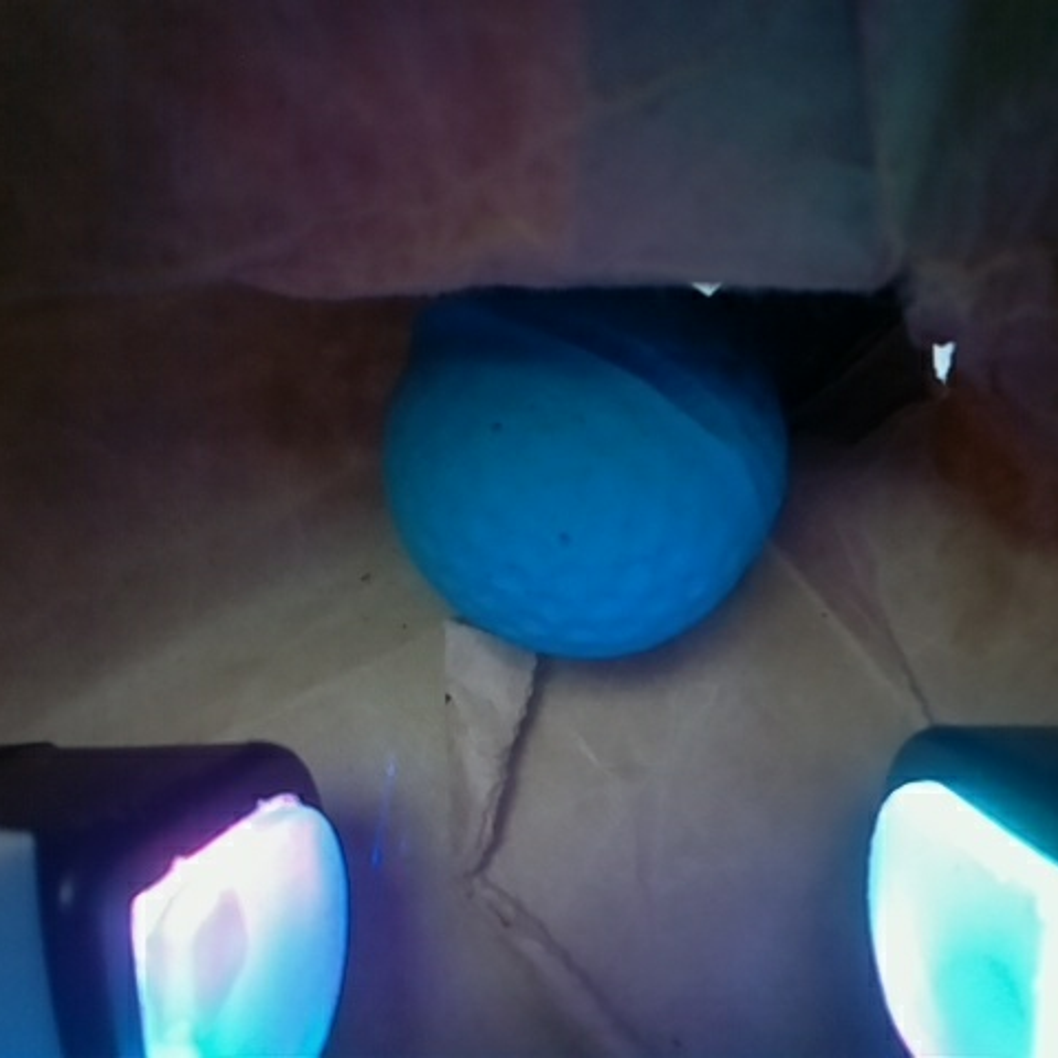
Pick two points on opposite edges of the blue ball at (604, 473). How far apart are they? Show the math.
Actual span ≈ 3.9 cm
Edges: (384, 473), (785, 473)
Apparent span = 785 - 384 = 401 px
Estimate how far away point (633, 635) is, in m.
0.070
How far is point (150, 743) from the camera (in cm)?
7.8
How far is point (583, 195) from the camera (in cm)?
4.5
